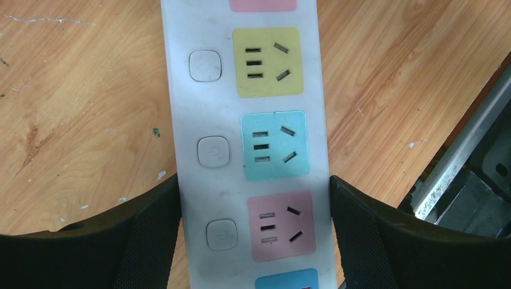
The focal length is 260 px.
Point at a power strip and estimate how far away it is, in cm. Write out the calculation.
Location: (241, 43)
Opposite edges: (175, 149), (326, 138)
Apparent size = √((326 − 175)² + (149 − 138)²) = 151 px
Physical size ≈ 7.4 cm
Depth = focal length × physical size / apparent size = 260 × 7.4 / 151 = 12.7 cm
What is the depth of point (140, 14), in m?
0.15
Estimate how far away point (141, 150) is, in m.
0.15
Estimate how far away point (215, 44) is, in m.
0.12
